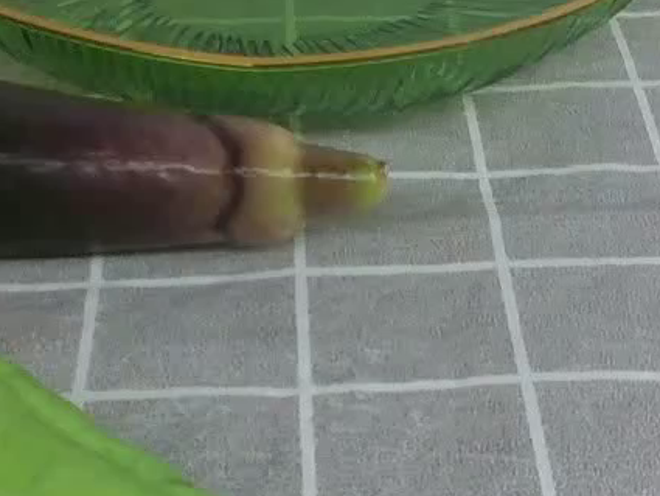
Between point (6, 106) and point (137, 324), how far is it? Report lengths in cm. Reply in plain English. About 5.8 cm, straight-line.
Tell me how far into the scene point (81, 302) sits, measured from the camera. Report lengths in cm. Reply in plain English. Depth: 32.6 cm.
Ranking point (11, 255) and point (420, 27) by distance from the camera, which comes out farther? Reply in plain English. Looks like point (420, 27).
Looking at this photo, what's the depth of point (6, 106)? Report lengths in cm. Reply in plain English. Depth: 32.8 cm.
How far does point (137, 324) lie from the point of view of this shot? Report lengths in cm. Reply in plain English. Looks like 32.0 cm.
